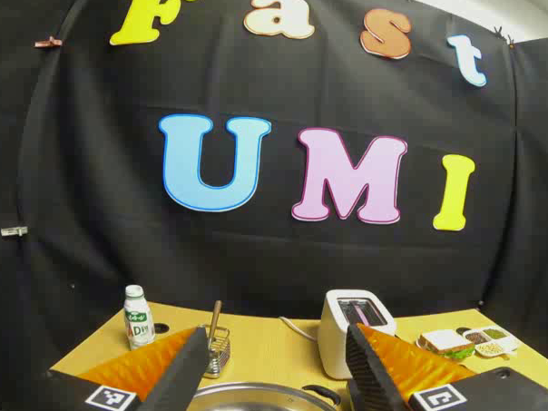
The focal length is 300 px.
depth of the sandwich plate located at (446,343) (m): 0.513
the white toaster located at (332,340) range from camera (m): 0.526
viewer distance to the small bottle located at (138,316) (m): 0.516
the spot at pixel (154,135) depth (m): 0.756
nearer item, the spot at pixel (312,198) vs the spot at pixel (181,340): spot at pixel (181,340)
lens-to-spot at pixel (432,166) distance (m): 0.800
